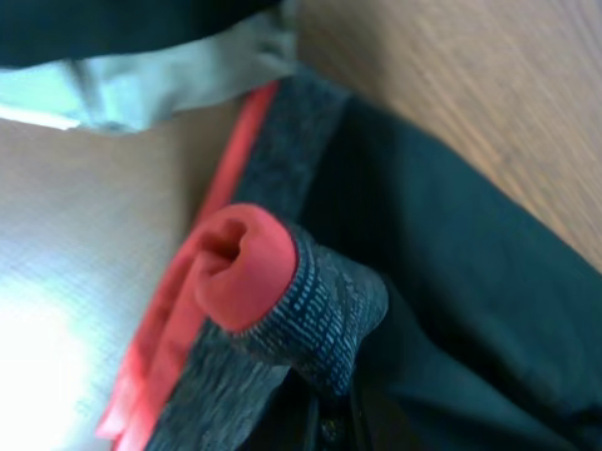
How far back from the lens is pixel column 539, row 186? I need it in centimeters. 28.3 cm.
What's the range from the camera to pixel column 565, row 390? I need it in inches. 11.0 in.
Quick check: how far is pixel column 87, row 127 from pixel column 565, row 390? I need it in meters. 0.342 m.
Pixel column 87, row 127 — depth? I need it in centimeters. 18.5 cm.
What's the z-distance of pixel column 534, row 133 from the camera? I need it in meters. 0.279 m.
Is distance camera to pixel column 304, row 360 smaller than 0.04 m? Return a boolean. False
